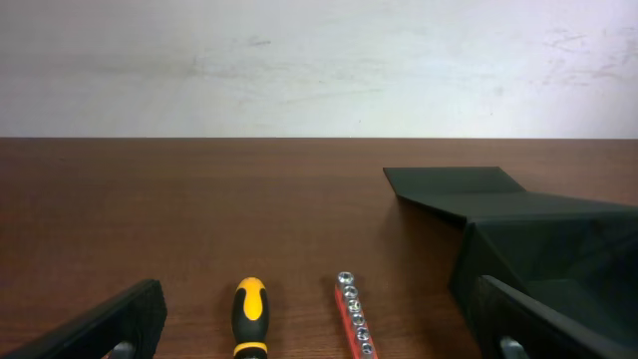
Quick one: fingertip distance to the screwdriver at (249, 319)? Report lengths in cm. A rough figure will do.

17 cm

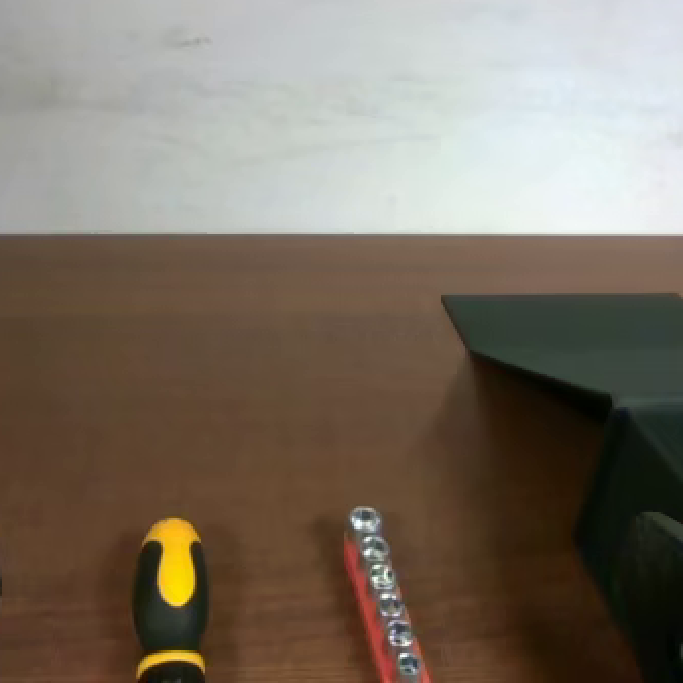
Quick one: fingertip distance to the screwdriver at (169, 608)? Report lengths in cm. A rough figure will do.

17 cm

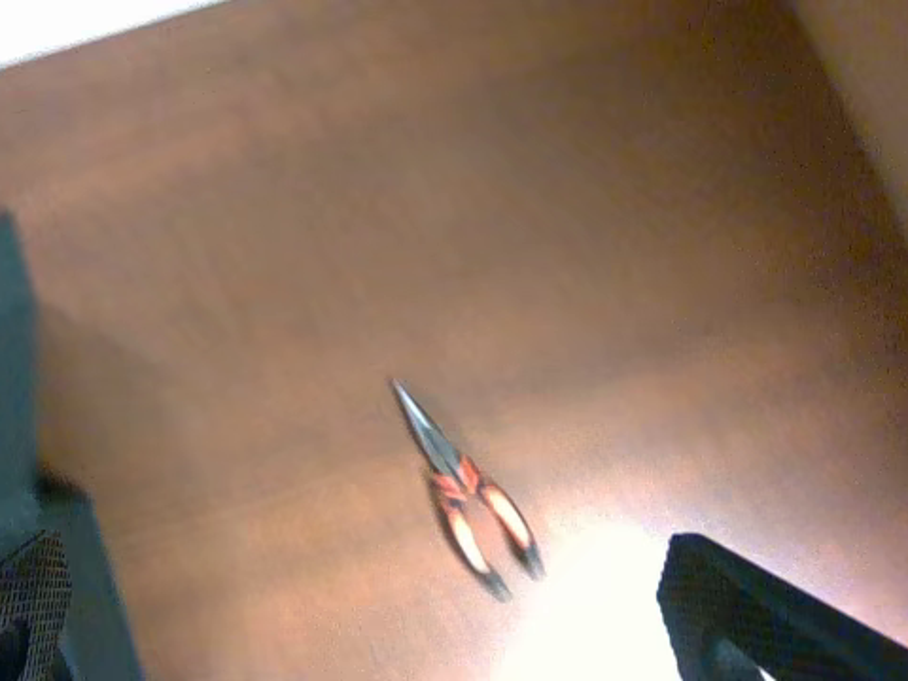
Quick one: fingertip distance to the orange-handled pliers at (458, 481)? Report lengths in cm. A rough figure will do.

39 cm

